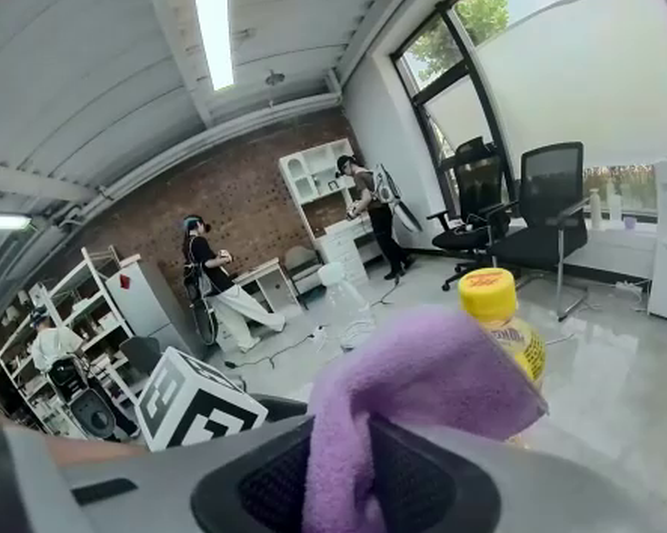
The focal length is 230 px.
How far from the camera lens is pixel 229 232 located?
10.531 ft

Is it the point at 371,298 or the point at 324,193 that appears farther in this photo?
the point at 324,193

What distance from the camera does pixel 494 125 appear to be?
1.69 metres

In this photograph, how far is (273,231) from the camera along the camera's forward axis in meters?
3.38

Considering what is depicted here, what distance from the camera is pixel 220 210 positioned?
314.3cm

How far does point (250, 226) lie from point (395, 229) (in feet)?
7.40

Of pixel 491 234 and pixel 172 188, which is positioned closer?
pixel 491 234

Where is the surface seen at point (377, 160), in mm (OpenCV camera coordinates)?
(637, -1621, 3316)

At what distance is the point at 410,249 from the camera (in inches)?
138.15

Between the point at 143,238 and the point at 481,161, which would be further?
the point at 143,238

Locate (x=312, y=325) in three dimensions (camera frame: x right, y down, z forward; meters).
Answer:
(-0.241, 0.658, 2.454)

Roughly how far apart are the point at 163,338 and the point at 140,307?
1.572 feet

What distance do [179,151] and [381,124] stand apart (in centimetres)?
262.7

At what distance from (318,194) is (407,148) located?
133.2 cm

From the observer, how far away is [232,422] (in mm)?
134

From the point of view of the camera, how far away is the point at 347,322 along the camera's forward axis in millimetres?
298

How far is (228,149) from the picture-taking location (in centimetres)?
308.5
